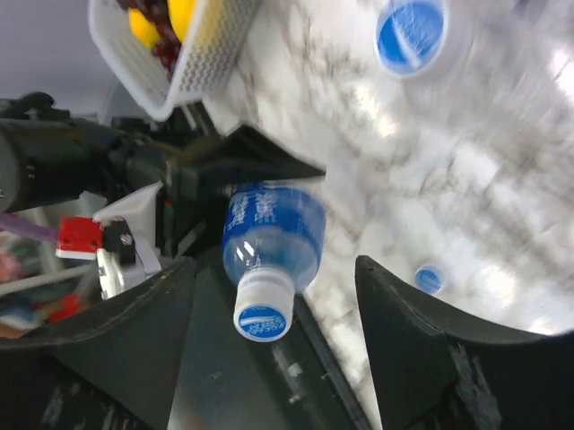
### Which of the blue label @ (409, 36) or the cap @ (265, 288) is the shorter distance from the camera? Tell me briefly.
Depth-wise, of the blue label @ (409, 36) and the cap @ (265, 288), the nearer is the blue label.

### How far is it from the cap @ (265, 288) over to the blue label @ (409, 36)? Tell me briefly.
The Euclidean distance from the cap @ (265, 288) to the blue label @ (409, 36) measures 0.124 metres.

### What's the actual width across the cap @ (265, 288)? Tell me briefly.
Width-wise, the cap @ (265, 288) comes in at 0.028 metres.

